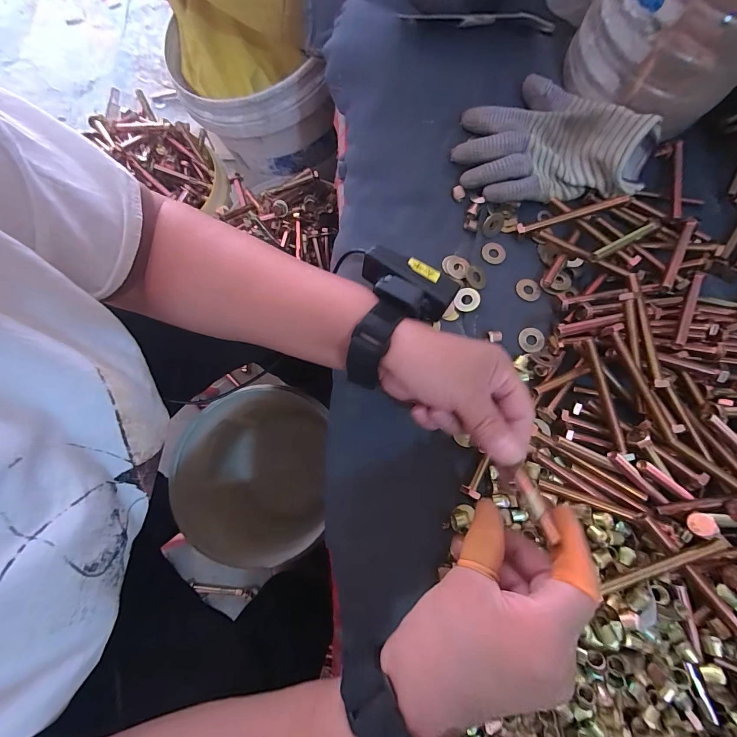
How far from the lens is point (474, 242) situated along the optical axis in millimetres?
365

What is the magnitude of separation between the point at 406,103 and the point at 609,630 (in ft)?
1.648

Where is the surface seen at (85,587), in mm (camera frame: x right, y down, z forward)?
(-178, 138, 220)

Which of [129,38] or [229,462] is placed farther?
[129,38]

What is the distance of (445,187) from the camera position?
14.55 inches

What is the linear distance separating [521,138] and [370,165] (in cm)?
15.3

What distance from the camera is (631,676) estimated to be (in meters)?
0.249

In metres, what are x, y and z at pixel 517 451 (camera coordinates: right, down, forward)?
(0.095, 0.053, 0.222)

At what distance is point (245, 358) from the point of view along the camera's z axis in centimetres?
46.2

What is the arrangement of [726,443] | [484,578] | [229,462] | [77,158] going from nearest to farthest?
[484,578], [77,158], [726,443], [229,462]

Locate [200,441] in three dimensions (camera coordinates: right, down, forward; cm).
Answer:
(-27.5, 12.0, 57.2)

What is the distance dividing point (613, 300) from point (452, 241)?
6.55 inches

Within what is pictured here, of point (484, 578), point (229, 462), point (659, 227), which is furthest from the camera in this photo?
point (229, 462)

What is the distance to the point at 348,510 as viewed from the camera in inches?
11.32

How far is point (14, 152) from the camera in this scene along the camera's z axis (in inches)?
7.24

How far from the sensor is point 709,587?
266mm

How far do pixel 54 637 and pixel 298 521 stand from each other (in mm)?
563

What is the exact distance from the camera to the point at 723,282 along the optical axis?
1.184 feet

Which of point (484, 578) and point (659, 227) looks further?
point (659, 227)

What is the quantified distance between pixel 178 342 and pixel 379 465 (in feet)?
1.001

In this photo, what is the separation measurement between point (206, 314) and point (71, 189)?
0.350 ft

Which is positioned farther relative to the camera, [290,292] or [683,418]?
[683,418]

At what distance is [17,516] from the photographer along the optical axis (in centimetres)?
18.7
